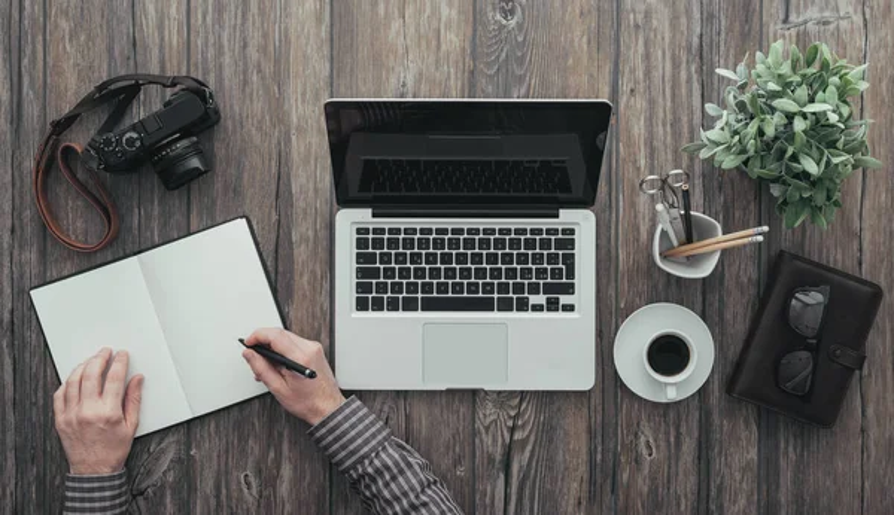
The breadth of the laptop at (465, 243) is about 12.3in.
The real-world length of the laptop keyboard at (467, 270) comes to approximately 10.4in.
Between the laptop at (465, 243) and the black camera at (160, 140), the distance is 15.3in.
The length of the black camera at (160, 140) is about 6.5in.
